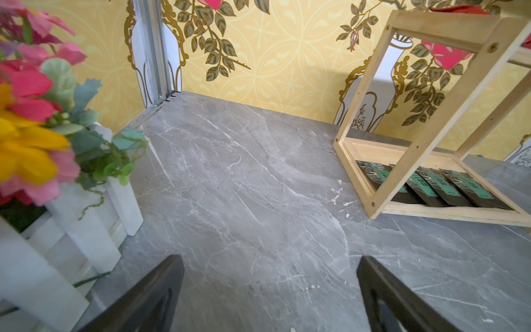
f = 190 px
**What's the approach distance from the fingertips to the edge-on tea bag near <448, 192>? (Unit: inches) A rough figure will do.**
Moving straight along its axis, the tool tip reaches the level of the edge-on tea bag near <448, 192> after 8 inches.

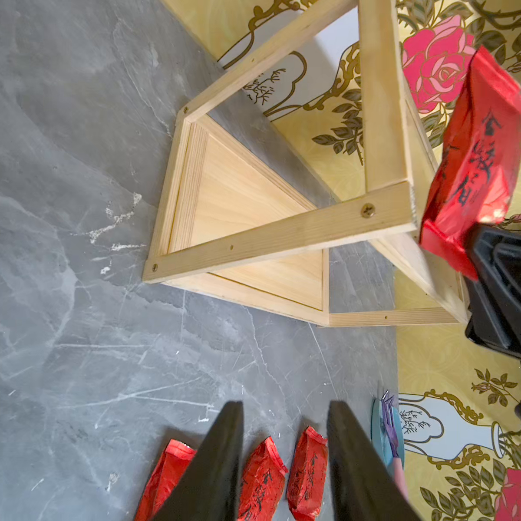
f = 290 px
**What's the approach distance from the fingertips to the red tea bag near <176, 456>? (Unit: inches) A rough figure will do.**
Moving straight along its axis, the tool tip reaches the level of the red tea bag near <176, 456> after 3 inches.

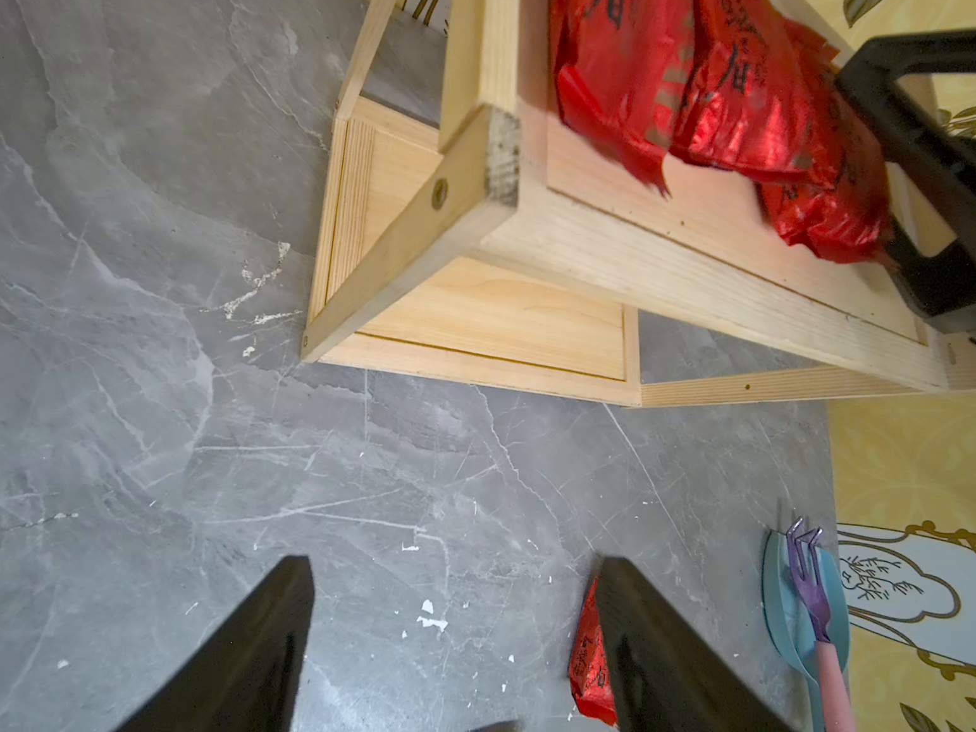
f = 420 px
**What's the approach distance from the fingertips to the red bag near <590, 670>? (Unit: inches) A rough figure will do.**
Moving straight along its axis, the tool tip reaches the level of the red bag near <590, 670> after 5 inches.

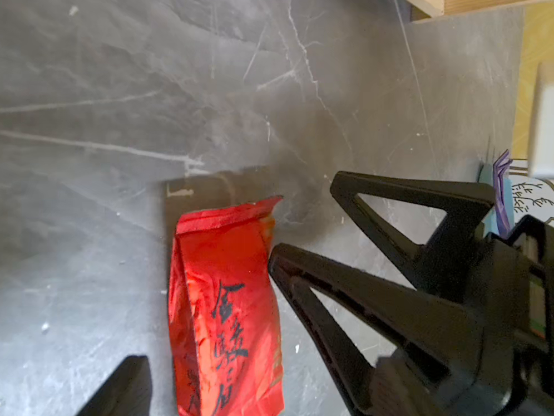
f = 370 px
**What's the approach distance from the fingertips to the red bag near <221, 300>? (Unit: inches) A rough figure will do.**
Moving straight along its axis, the tool tip reaches the level of the red bag near <221, 300> after 2 inches.

